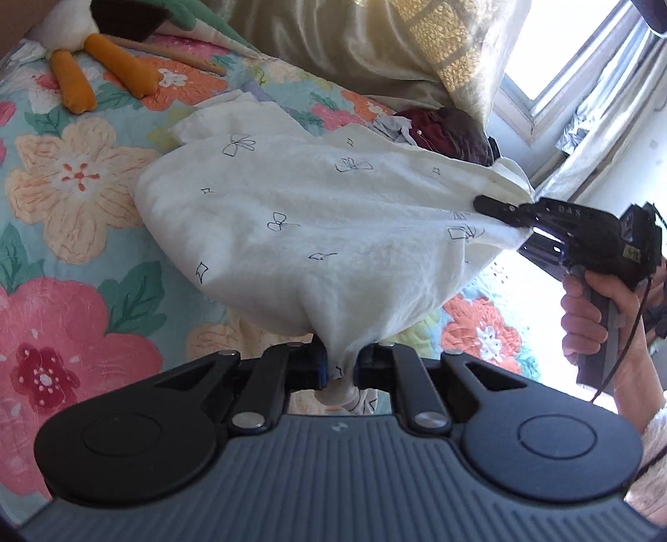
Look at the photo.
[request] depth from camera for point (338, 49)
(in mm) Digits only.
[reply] 720
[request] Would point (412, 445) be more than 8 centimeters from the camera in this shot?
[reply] no
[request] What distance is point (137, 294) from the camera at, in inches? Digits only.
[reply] 7.6
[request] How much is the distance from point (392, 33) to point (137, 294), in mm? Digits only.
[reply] 913
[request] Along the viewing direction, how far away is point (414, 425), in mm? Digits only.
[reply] 59
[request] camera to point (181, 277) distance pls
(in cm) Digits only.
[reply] 22.1
